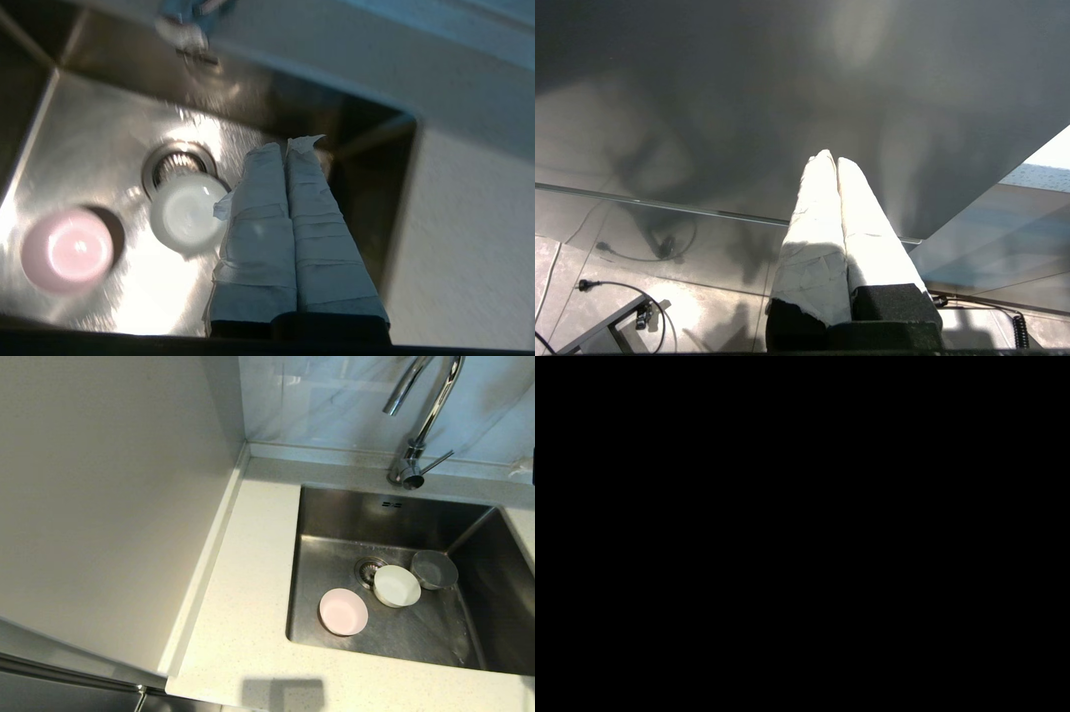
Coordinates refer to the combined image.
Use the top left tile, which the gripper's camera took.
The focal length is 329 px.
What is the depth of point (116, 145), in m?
0.513
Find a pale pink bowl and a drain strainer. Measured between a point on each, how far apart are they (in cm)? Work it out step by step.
Pale pink bowl: pixel (67, 250), depth: about 49.3 cm
Drain strainer: pixel (177, 164), depth: about 52.1 cm
Offset in the image plane: about 20.6 cm
Depth offset = 52.1 - 49.3 = 2.8 cm
Straight-line distance = sqrt(offset in the image plane^2 + depth offset^2) = sqrt(20.6^2 + 2.8^2) = 20.8 cm
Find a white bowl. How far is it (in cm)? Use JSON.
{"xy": [185, 213], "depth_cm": 51.2}
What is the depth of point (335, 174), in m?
0.533
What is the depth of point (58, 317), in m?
0.483
